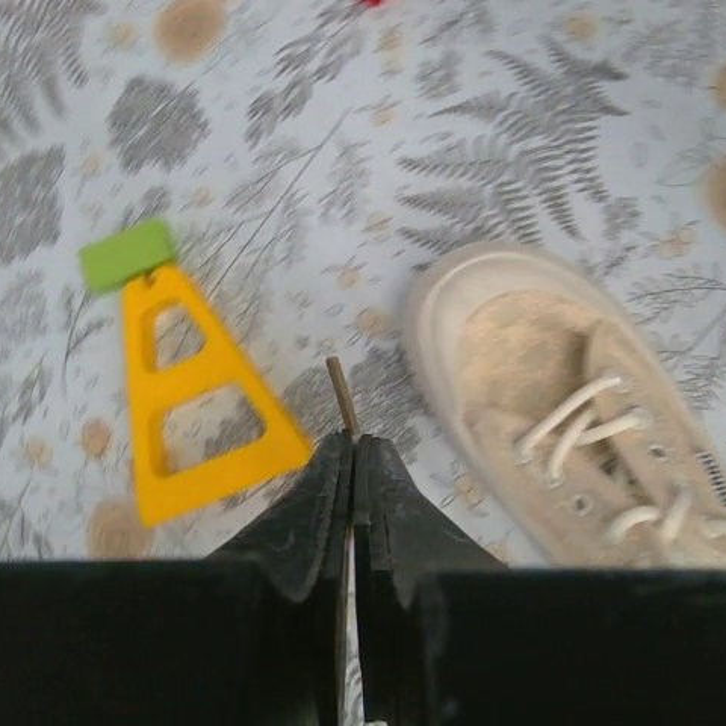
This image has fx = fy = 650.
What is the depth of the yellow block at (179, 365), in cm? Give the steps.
True size ≈ 12.4 cm
Endpoints: (143, 277), (231, 492)
Apparent size = √((231 - 143)² + (492 - 277)²) = 232 px
Distance = focal length · true size / apparent size = 650 · 12.4 / 232 = 34.7 cm
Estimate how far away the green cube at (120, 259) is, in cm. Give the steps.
True size ≈ 5.2 cm
Endpoints: (84, 274), (171, 238)
Apparent size = √((171 - 84)² + (274 - 238)²) = 94 px
Distance = focal length · true size / apparent size = 650 · 5.2 / 94 = 36.0 cm
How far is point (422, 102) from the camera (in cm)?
34.1
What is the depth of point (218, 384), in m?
0.334
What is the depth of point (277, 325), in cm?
34.5
